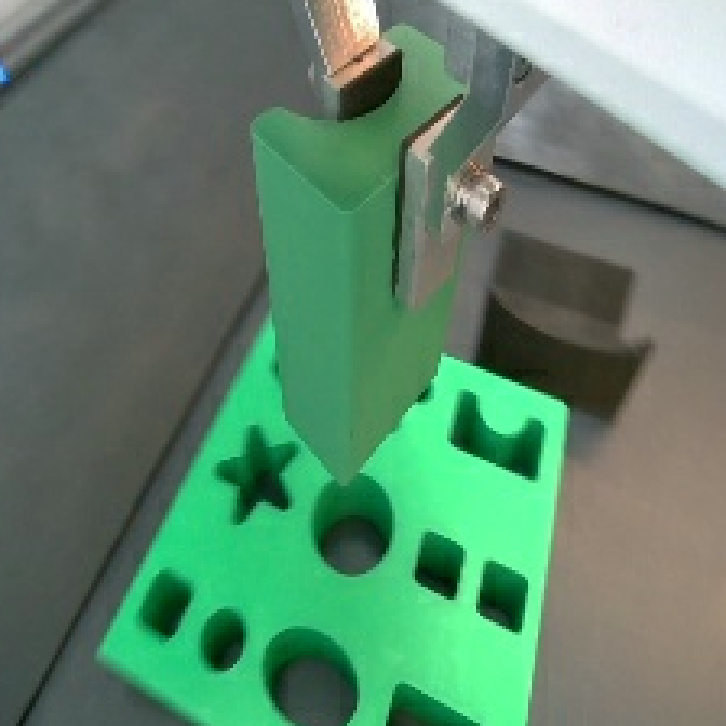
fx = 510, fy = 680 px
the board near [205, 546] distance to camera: 314 millimetres.
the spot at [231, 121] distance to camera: 479 millimetres.
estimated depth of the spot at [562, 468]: 396 millimetres.
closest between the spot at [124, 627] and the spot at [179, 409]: The spot at [124, 627].
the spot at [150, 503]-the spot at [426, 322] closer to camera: The spot at [426, 322].
